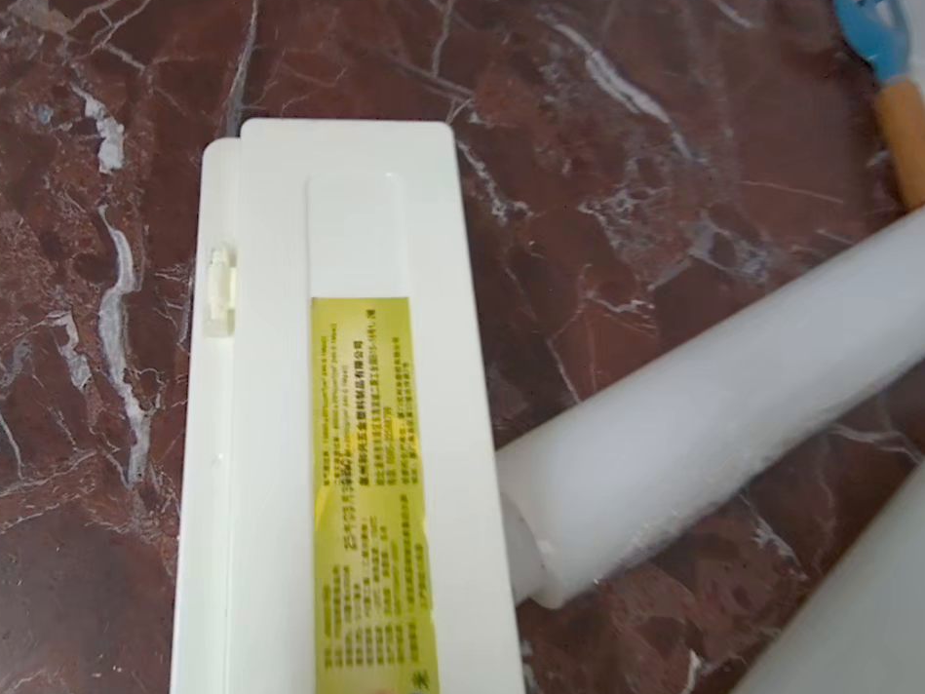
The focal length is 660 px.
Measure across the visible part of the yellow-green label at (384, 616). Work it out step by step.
True size ~ 3.0 cm
Opposite edges: (315, 618), (432, 616)
Size in the image = sqrt((432 - 315)**2 + (618 - 616)**2) = 117 px
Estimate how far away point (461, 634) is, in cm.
16.7
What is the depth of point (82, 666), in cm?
23.2
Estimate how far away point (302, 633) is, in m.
0.17
